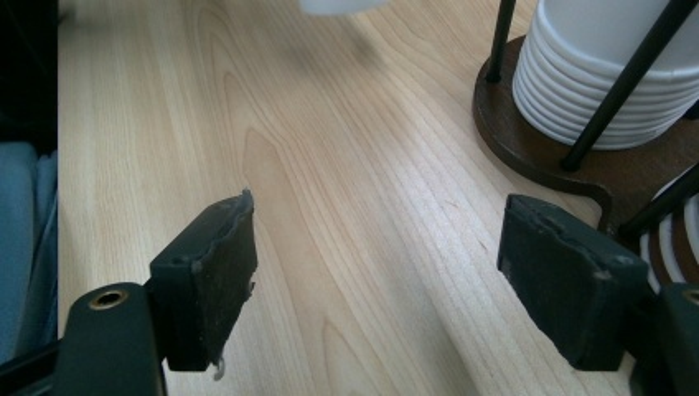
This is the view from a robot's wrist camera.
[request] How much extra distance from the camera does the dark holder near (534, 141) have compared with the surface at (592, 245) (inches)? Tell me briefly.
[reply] Roughly 4.0 in farther from the camera.
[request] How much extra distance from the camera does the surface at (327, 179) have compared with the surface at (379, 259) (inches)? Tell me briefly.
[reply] Roughly 1.0 in farther from the camera.
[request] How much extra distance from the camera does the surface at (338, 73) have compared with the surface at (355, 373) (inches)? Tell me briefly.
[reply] Roughly 3.3 in farther from the camera.
